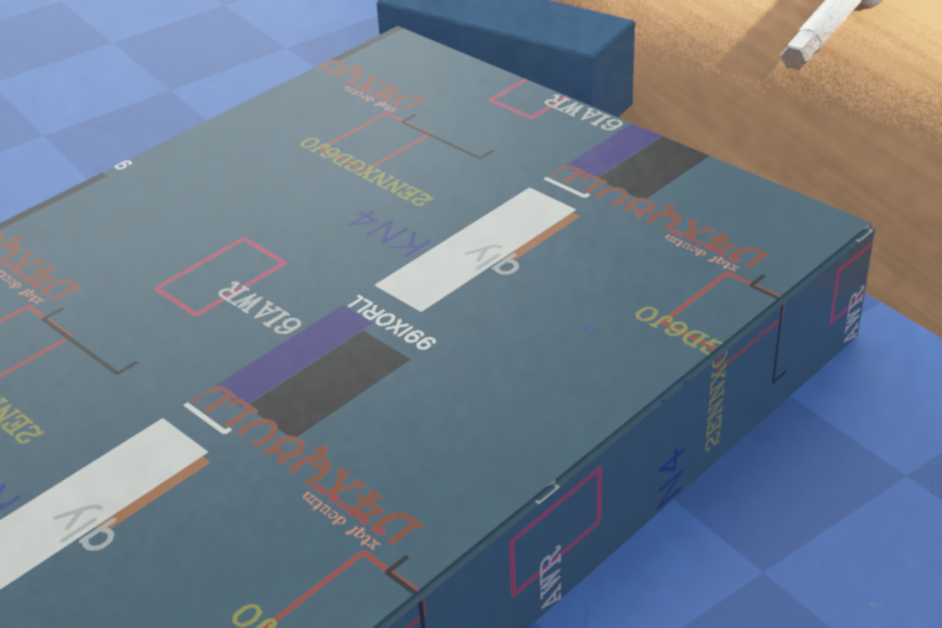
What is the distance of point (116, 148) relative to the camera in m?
0.351

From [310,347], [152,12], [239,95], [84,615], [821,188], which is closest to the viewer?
[84,615]

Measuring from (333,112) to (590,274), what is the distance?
81 millimetres

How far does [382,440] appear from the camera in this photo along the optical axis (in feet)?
0.732

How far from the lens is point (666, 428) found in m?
0.234

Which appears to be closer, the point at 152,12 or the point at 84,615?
the point at 84,615

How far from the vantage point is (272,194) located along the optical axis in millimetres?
281

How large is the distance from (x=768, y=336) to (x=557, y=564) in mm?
58

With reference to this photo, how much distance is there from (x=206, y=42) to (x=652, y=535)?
219 mm

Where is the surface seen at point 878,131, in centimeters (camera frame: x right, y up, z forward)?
(10.1, 4.5, 34.7)

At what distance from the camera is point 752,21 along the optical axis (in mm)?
397

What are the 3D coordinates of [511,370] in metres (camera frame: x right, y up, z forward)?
(0.007, -0.009, 0.235)

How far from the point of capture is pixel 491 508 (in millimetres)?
210

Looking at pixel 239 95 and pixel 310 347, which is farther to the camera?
pixel 239 95

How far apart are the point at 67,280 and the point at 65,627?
0.084m

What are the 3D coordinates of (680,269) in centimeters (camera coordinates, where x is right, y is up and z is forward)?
(3.8, 0.8, 25.5)

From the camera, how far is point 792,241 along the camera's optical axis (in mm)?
261

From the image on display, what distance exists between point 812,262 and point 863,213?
7.1 cm

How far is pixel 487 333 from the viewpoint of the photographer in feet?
0.798

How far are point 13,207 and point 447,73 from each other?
4.26 inches

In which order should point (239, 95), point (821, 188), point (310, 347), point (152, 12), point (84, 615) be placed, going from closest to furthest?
point (84, 615) → point (310, 347) → point (821, 188) → point (239, 95) → point (152, 12)

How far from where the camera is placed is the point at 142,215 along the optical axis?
10.91 inches

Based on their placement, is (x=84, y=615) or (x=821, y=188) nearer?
(x=84, y=615)
